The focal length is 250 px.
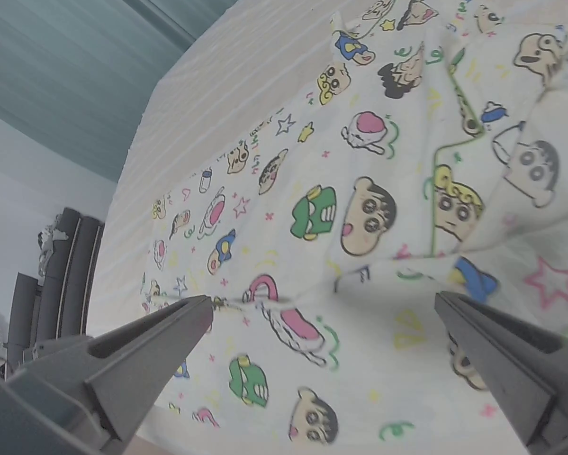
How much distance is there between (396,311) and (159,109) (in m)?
0.99

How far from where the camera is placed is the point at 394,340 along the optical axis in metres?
0.12

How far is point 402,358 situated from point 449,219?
0.08m

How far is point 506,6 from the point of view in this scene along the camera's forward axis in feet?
0.37

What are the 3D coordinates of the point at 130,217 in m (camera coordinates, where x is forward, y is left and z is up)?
(0.566, 0.382, 0.011)

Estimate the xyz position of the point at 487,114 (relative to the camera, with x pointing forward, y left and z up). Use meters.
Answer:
(0.121, -0.139, 0.072)

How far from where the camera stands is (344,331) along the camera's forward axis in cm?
14.4

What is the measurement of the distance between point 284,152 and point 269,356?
0.19m

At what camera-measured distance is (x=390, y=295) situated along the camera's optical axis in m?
0.13

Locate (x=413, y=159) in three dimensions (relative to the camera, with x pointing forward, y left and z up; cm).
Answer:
(15.0, -9.0, 4.5)

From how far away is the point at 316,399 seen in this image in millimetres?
148

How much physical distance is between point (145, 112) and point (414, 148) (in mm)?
1296

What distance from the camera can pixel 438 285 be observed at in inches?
4.68

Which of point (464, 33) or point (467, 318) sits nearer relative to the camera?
point (467, 318)

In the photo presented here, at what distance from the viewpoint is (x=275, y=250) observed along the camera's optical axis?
0.724ft

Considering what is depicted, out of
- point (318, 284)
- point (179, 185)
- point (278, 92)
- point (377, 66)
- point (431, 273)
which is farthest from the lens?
point (179, 185)

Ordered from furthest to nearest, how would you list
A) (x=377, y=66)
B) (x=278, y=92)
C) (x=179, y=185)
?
(x=179, y=185) → (x=278, y=92) → (x=377, y=66)

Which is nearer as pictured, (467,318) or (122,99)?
(467,318)

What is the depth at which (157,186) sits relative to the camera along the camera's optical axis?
0.49 m

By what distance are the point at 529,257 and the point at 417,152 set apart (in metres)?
0.10

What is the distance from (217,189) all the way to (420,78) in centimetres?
27.0

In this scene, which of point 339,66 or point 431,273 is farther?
point 339,66

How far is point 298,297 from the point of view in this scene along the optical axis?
176mm
